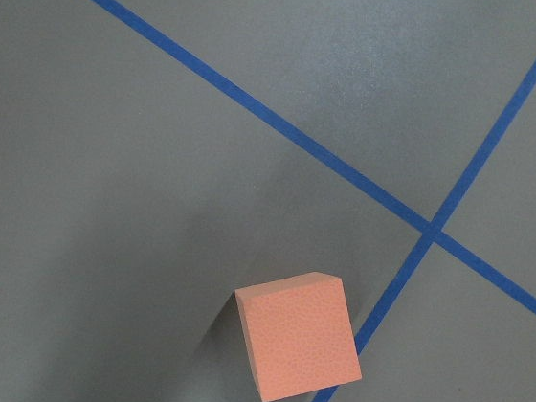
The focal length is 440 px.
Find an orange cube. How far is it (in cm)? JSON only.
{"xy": [294, 317], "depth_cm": 25.9}
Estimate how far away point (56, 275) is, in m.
0.31
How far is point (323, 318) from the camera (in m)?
0.26
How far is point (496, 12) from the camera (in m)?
0.34
